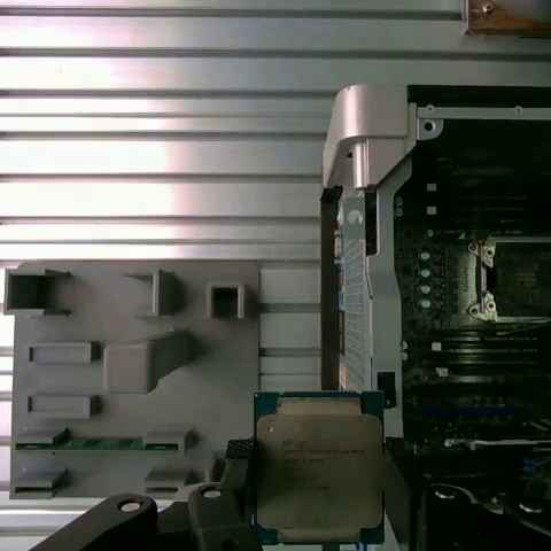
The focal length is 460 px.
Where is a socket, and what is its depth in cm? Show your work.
Pixel: (524, 279)
Edges: (529, 242), (529, 316)
Apparent size = 316 - 242 = 74 px
True size ≈ 6.4 cm
Depth = focal length × true size / apparent size = 460 × 6.4 / 74 = 39.8 cm
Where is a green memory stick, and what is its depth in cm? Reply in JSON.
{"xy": [100, 441], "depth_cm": 39.3}
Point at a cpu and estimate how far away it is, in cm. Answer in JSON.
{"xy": [319, 465], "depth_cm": 15.1}
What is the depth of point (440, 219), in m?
0.397
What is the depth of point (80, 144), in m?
0.421
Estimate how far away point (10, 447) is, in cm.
39.8
